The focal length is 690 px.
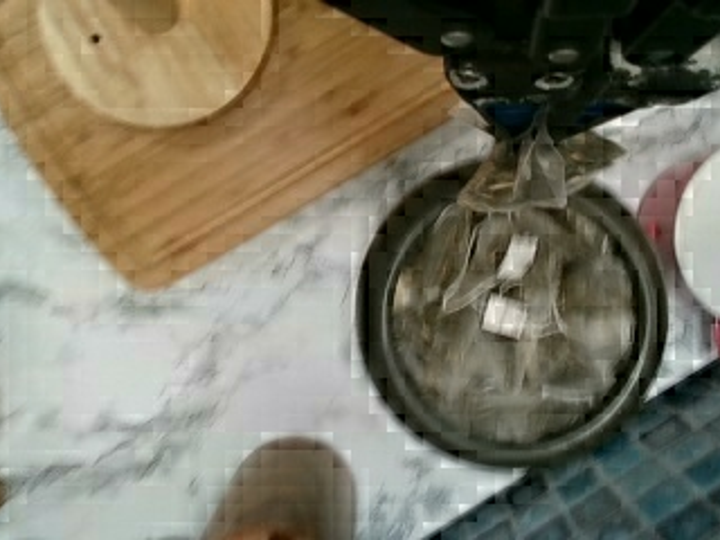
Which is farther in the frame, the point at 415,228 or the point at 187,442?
the point at 187,442

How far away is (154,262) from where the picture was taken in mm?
468

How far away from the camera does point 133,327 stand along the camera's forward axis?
0.489 m

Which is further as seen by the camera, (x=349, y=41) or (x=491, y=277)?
(x=349, y=41)

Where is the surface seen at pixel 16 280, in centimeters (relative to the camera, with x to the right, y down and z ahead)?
(-23.2, 0.7, 49.0)

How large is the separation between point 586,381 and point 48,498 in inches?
14.88

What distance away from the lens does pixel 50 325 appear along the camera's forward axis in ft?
1.609

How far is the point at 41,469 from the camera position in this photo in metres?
0.496

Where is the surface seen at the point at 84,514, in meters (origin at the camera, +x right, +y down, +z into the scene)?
(-0.190, 0.169, 0.497)

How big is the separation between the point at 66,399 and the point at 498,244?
330mm

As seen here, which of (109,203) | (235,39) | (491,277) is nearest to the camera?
(491,277)

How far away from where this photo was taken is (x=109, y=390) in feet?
1.614

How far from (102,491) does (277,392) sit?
138 mm

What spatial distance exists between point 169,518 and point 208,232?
20.2cm

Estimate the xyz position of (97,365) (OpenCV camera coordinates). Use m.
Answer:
(-0.179, 0.065, 0.491)

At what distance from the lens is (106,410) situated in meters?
0.493

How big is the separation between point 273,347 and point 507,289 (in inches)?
8.24

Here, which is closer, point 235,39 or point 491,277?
point 491,277

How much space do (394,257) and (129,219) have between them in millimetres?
212

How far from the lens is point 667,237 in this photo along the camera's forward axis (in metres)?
0.413

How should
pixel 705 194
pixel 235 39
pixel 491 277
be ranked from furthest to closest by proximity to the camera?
1. pixel 235 39
2. pixel 705 194
3. pixel 491 277

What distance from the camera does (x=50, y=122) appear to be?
1.528ft

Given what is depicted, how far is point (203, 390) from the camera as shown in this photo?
1.609 feet
